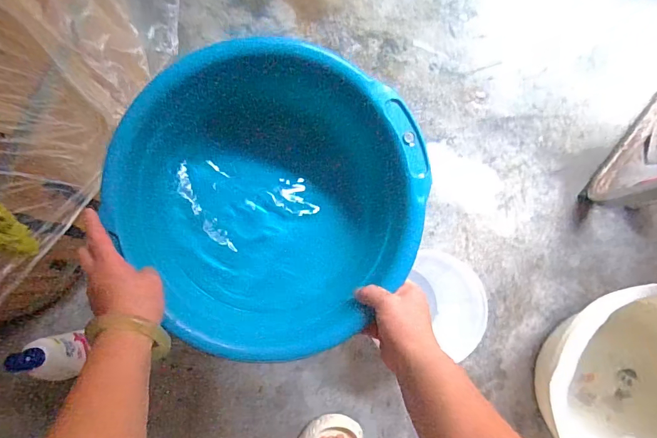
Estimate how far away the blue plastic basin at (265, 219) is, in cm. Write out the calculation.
Edge pixels: (101, 194), (429, 194)
Real size: about 38.6 cm
Size in the image = 429 - 101 = 328 px
Focal length: about 400 px
Depth = focal length * real size / size in the image = 400 * 38.6 / 328 = 47.1 cm
